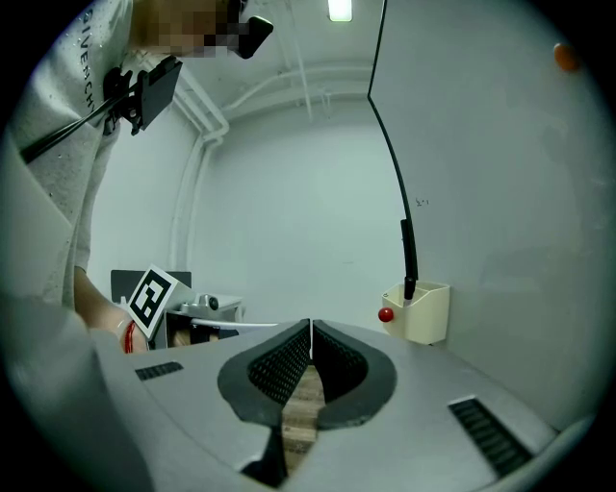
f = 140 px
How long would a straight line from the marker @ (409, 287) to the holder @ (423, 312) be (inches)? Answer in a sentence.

Between the marker @ (409, 287) and the holder @ (423, 312), the distance is 2.5 inches.

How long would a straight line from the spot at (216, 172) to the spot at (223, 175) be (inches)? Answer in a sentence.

Between the spot at (216, 172) and the spot at (223, 175), the distance is 8.6 inches.

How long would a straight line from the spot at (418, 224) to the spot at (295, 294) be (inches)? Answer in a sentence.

Between the spot at (418, 224) and the spot at (295, 294), the distance is 57.4 inches.

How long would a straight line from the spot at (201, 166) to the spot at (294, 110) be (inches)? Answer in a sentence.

Between the spot at (201, 166) and the spot at (294, 110), the distance is 70.3 inches.

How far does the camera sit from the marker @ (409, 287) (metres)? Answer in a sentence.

The marker @ (409, 287) lies at roughly 0.209 metres from the camera.

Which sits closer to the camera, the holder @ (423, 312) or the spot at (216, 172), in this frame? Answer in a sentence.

Depth-wise, of the holder @ (423, 312) and the spot at (216, 172), the nearer is the holder @ (423, 312).

